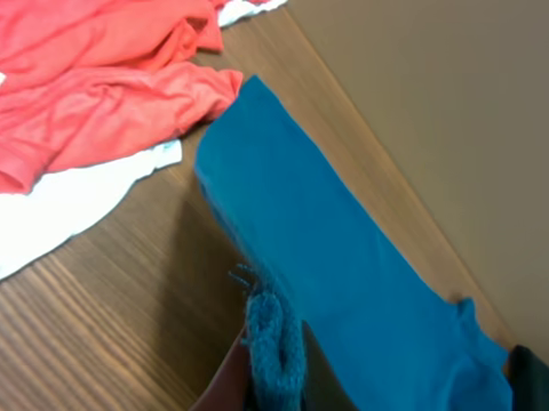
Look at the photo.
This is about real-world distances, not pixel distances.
Input: How far is it from pixel <8, 242> over to pixel <100, 125>?
Output: about 11.6 centimetres
Input: Please tell me the depth of pixel <62, 239> as seen from the camera.
Output: about 27.7 centimetres
Input: i need the depth for pixel <100, 125>
Output: about 31.4 centimetres
Input: Which object has the greater depth, pixel <390, 387> or pixel <40, 179>?
Output: pixel <390, 387>
